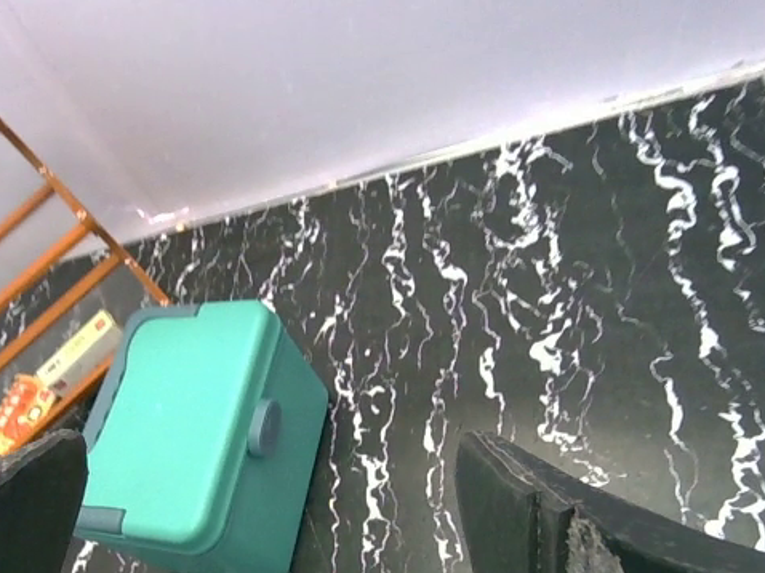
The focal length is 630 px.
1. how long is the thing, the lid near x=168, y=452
20.4 cm.
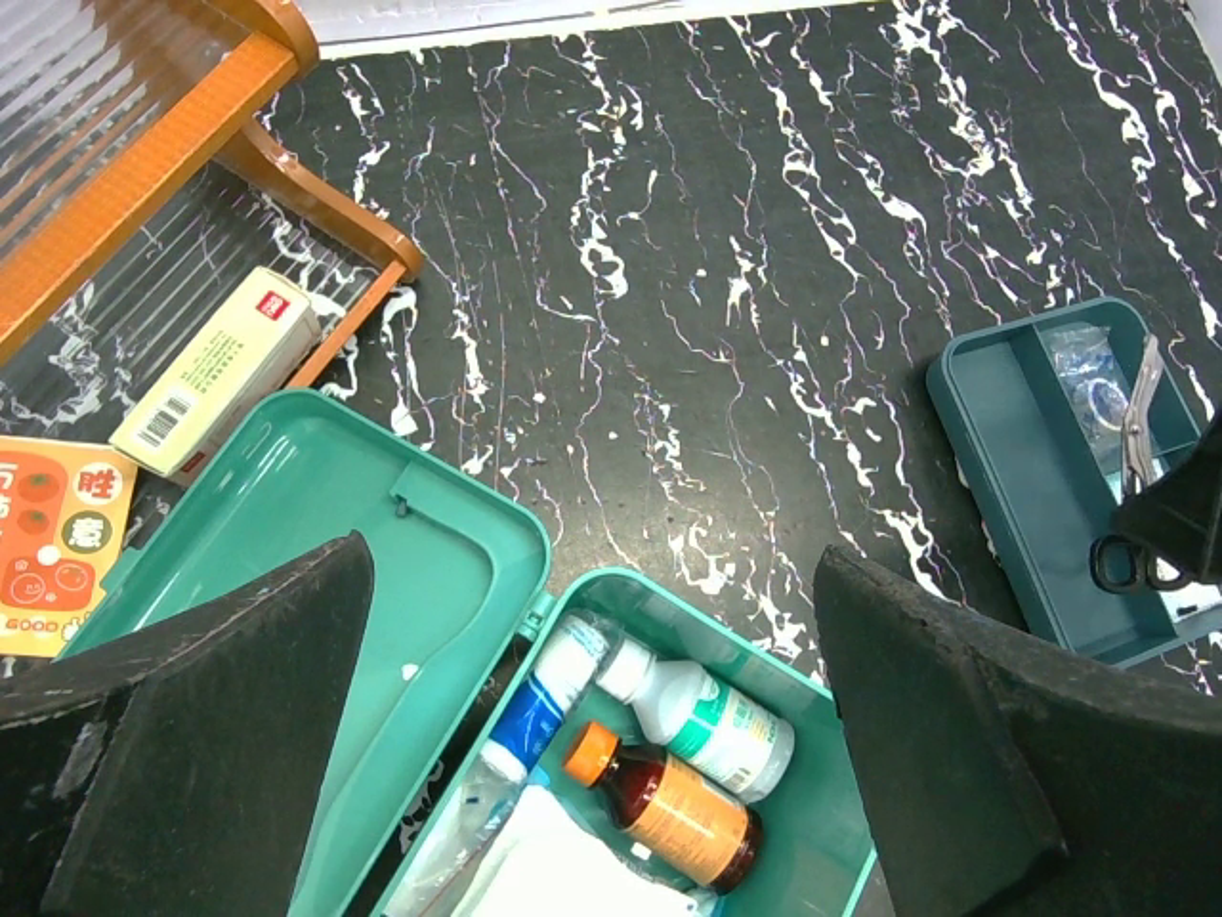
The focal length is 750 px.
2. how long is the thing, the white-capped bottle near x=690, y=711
10.0 cm.
